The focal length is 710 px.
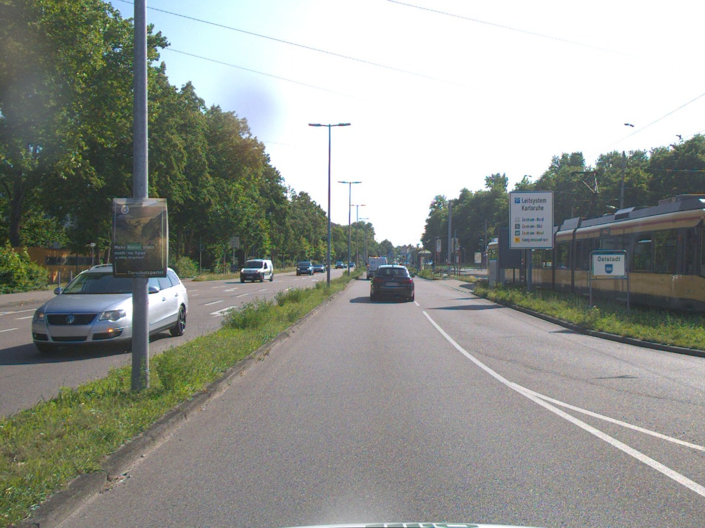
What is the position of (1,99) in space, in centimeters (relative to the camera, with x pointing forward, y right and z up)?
(2936, -1415, 635)

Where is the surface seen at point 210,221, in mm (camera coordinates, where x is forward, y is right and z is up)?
(72679, -14311, 4106)

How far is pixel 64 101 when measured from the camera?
31.0 meters

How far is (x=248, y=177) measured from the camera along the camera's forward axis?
74175 millimetres

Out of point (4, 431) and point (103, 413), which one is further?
point (103, 413)

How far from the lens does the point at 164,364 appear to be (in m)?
9.49

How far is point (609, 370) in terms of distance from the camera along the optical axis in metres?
10.4

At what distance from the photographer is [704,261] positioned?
20556mm

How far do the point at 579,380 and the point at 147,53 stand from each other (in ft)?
21.7

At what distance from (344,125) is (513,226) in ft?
40.9

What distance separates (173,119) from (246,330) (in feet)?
138

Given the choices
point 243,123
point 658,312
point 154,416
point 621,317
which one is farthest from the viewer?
point 243,123

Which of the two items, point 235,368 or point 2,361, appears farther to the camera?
point 2,361

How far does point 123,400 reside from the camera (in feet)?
24.1

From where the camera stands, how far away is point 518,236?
3084 cm

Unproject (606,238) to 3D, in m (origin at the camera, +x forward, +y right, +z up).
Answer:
(30.57, 11.07, 1.05)

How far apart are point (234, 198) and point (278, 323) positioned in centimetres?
6057

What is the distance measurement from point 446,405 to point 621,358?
5518 mm

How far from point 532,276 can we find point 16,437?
35491 mm

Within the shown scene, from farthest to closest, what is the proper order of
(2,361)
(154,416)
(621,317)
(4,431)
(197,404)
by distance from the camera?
(621,317) > (2,361) > (197,404) > (154,416) > (4,431)

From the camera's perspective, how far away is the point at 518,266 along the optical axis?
36.4 meters

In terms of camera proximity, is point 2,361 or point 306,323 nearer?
point 2,361

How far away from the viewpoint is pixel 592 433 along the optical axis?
250 inches
